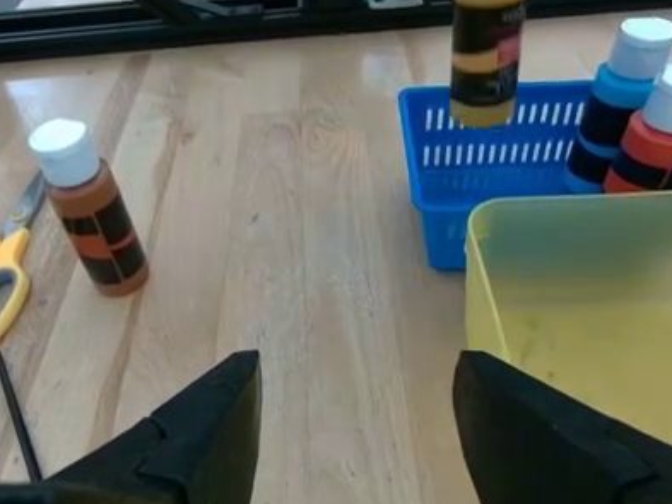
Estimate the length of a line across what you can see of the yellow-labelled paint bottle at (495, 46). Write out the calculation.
Real span ≈ 3.0 cm
Opposite edges: (452, 46), (521, 47)
Apparent span = √((521 − 452)² + (47 − 46)²) = 69 px
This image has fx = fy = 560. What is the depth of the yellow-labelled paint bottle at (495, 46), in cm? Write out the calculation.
Distance = focal length × real span ÷ apparent span = 560 × 3.0 ÷ 69 = 24.3 cm
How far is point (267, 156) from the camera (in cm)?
40.1
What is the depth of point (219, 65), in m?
0.50
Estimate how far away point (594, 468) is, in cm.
6.2
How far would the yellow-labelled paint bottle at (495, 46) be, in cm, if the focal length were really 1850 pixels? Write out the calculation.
Distance = focal length × real span ÷ apparent span = 1850 × 3.0 ÷ 69 = 80.4 cm
